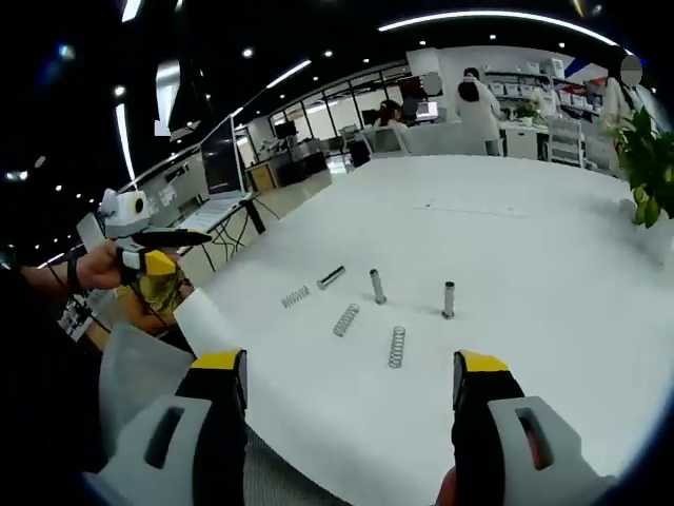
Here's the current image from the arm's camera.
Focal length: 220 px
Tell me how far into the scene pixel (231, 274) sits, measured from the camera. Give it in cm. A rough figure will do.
Around 51cm.
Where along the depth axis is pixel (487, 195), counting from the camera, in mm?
Around 493mm.
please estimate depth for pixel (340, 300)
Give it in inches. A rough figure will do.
Around 14in.
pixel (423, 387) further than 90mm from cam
Yes.
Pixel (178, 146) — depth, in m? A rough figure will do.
Around 4.00m.
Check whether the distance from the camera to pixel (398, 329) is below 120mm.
No.
